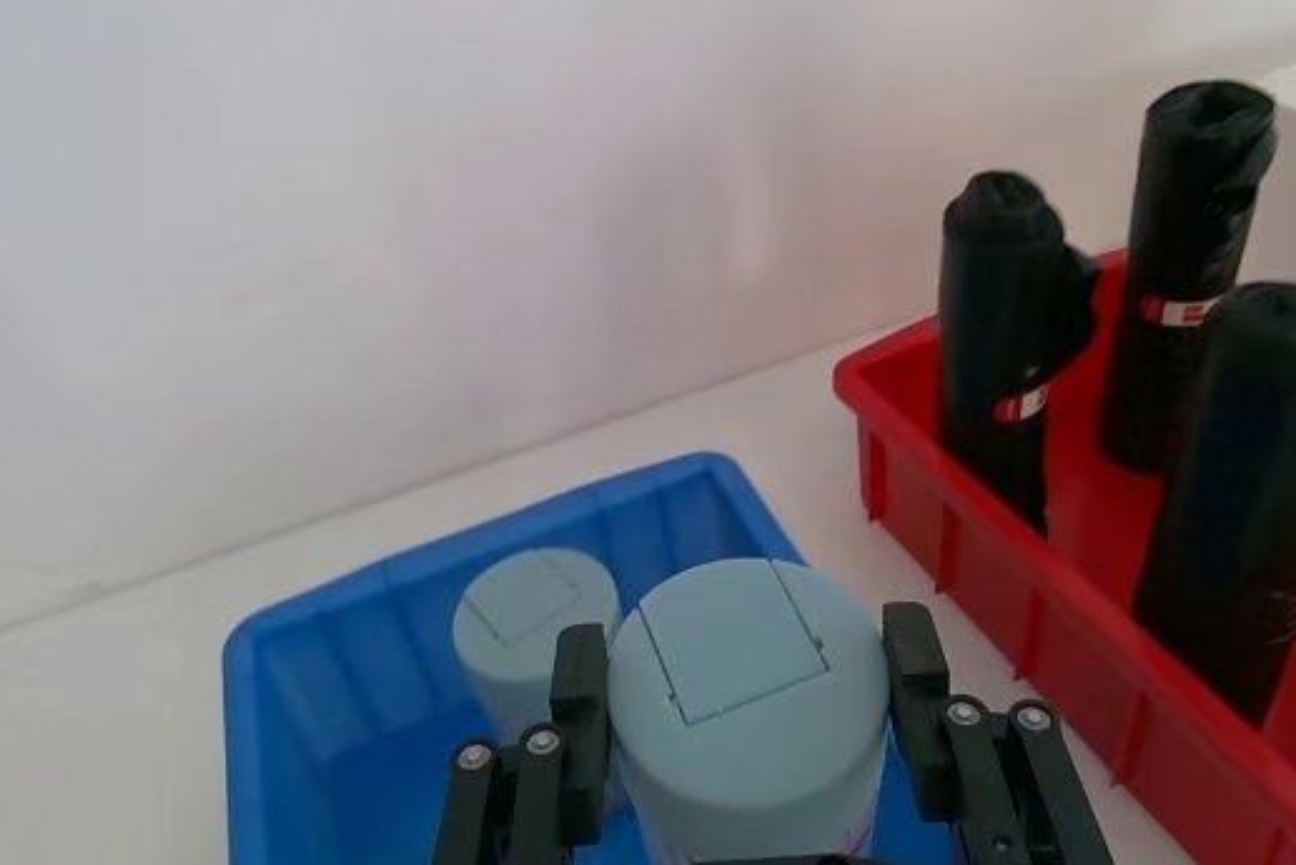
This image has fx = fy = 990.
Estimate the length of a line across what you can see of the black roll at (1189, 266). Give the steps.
True span ≈ 15.9 cm
Endpoints: (1158, 468), (1218, 81)
Span in pixels = sqrt((1218 - 1158)^2 + (468 - 81)^2) = 392 px
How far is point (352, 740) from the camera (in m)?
0.340
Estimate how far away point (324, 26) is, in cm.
34.8
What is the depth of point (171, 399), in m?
0.390
